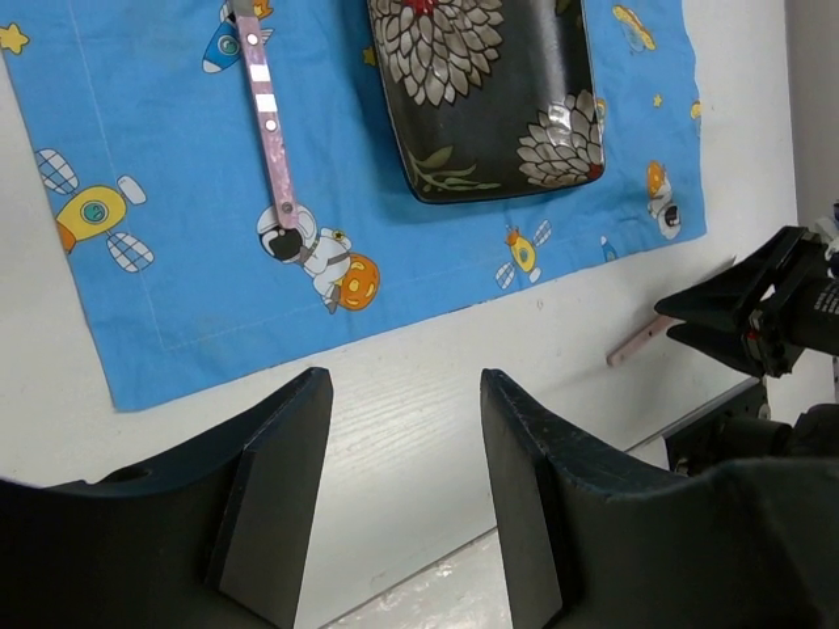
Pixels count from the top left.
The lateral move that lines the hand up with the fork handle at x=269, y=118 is 8.1 centimeters to the left.
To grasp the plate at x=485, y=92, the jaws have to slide right.
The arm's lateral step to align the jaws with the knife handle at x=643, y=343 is 21.5 centimeters to the right.
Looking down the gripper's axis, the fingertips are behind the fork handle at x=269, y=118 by 19.2 centimeters.
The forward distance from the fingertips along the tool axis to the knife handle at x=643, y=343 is 20.6 centimeters.
